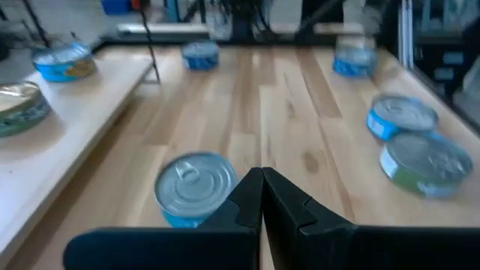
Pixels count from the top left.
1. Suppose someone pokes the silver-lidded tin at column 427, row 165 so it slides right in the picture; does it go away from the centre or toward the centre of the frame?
away from the centre
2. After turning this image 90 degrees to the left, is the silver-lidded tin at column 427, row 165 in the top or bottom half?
top
